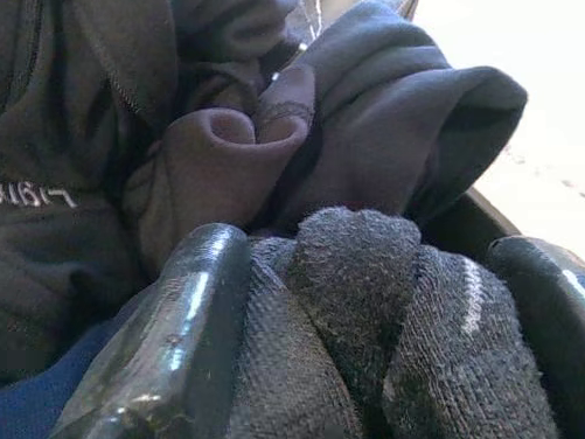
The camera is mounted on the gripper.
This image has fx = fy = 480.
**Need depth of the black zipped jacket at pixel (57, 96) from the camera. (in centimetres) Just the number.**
13.4

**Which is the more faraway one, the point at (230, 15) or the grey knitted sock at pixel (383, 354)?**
point at (230, 15)

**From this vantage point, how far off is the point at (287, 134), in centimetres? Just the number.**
14.8

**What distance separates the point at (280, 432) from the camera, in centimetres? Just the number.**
6.8

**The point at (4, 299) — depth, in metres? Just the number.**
0.122

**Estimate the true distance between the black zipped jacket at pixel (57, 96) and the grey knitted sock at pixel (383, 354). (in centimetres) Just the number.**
11.3

